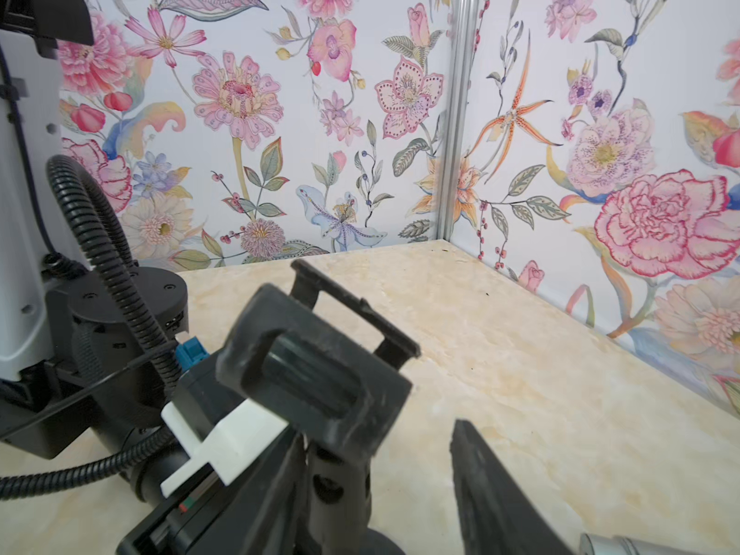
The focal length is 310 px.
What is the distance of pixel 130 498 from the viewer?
0.254 meters

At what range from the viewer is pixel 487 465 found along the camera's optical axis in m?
0.074

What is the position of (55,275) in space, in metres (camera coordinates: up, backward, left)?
(0.001, -0.196, 0.193)

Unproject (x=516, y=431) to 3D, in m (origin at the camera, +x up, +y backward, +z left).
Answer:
(-0.141, -0.307, -0.145)

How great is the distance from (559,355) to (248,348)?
0.430 metres

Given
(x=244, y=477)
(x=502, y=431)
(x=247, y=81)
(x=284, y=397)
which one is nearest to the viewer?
(x=284, y=397)

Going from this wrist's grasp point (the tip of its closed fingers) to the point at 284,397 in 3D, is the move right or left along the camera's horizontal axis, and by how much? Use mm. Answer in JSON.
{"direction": "left", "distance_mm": 27}

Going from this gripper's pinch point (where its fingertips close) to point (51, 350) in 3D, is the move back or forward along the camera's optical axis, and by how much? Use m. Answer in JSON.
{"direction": "forward", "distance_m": 0.096}

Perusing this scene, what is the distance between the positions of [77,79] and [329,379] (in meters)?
0.673

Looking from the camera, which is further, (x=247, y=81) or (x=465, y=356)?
(x=247, y=81)

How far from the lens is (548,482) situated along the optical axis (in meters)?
0.266

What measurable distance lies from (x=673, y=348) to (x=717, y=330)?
0.169 feet

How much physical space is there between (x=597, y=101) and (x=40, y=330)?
0.639 metres

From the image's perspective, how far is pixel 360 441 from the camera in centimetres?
8.7

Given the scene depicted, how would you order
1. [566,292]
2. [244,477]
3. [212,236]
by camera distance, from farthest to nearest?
[212,236]
[566,292]
[244,477]

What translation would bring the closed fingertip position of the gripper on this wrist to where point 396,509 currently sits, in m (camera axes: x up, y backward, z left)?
(-0.121, -0.151, -0.017)

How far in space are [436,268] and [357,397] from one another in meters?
0.560

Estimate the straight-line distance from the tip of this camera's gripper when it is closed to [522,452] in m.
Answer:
0.258

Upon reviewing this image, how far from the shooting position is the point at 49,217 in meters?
0.190

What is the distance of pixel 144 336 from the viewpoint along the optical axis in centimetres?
15.6

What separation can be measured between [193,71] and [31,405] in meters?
0.534

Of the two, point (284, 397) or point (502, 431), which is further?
point (502, 431)

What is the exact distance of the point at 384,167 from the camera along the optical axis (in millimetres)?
704

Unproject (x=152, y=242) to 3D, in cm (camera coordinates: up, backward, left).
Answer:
(6.4, -60.5, 41.6)

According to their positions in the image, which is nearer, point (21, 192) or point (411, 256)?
point (21, 192)

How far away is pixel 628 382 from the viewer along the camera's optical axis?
1.189ft

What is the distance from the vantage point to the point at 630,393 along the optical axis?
0.350 m
